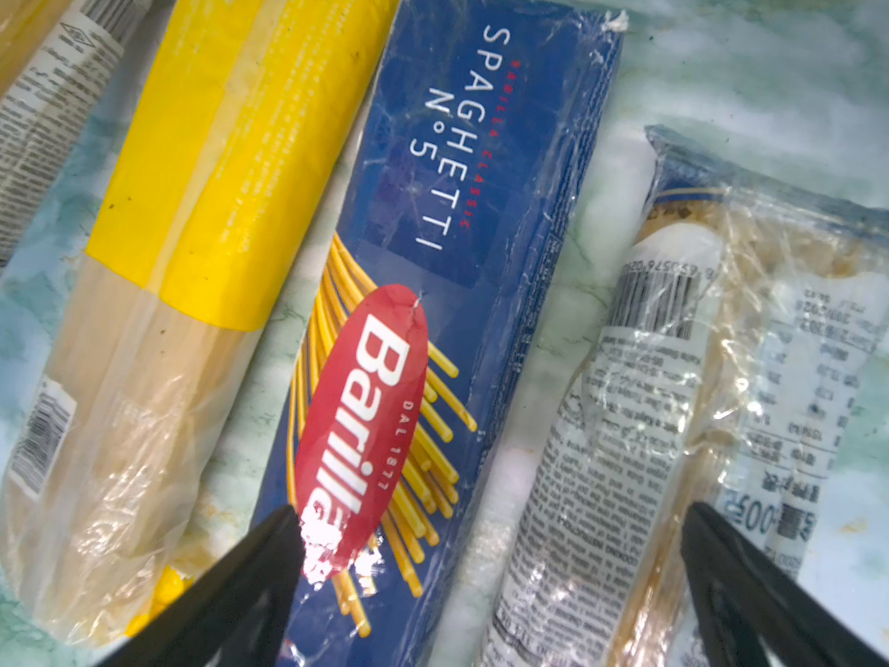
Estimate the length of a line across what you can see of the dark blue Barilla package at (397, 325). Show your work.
Actual size ≈ 6.8 cm
Edges: (315, 302), (522, 361)
Size in the image = √((522 - 315)² + (361 - 302)²) = 215 px
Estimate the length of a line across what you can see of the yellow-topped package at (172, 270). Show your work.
Actual size ≈ 7.1 cm
Edges: (91, 237), (269, 310)
Size in the image = √((269 - 91)² + (310 - 237)²) = 192 px
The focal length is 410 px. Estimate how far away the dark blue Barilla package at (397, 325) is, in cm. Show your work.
Depth = focal length × actual size / size in the image = 410 × 6.8 / 215 = 13.0 cm
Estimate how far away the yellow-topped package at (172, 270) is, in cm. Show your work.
Depth = focal length × actual size / size in the image = 410 × 7.1 / 192 = 15.2 cm
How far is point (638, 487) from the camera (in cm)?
11.3
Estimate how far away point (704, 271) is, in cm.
11.5
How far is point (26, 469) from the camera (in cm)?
14.5
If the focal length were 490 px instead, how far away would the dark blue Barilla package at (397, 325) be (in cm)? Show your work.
Depth = focal length × actual size / size in the image = 490 × 6.8 / 215 = 15.5 cm
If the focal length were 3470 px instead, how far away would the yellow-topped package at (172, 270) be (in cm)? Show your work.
Depth = focal length × actual size / size in the image = 3470 × 7.1 / 192 = 128.3 cm
